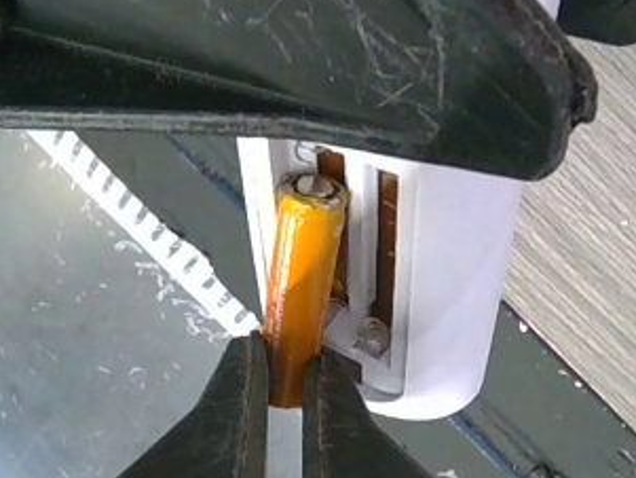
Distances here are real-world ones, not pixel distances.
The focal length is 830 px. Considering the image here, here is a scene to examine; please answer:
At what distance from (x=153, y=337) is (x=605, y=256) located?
9.44 inches

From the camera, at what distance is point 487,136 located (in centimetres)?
8.5

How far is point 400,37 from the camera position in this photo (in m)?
0.08

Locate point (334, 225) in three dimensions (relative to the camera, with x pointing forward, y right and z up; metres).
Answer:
(0.122, 0.002, 0.002)

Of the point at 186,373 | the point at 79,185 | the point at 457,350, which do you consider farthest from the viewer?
the point at 186,373

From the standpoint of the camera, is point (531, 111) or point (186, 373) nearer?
point (531, 111)

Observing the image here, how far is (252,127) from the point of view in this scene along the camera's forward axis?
0.315 feet

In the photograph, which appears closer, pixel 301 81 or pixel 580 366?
pixel 301 81

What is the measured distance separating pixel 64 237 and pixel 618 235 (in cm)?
27.6

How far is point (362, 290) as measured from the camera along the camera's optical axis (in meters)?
0.13

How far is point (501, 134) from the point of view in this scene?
0.08 m

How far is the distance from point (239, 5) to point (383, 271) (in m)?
0.05

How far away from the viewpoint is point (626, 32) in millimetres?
102

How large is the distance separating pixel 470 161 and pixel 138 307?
14.08 inches

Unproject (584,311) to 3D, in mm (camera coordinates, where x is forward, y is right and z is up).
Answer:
(303, 97, -27)

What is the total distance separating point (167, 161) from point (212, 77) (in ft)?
0.89

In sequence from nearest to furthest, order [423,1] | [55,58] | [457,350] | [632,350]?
[423,1], [55,58], [457,350], [632,350]

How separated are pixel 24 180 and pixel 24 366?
0.478 feet

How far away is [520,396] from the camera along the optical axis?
33.5cm

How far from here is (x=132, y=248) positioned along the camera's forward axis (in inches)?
15.98

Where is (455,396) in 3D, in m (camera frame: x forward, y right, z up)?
(0.147, 0.024, -0.028)

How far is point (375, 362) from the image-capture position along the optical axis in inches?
5.60

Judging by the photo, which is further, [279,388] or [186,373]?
[186,373]
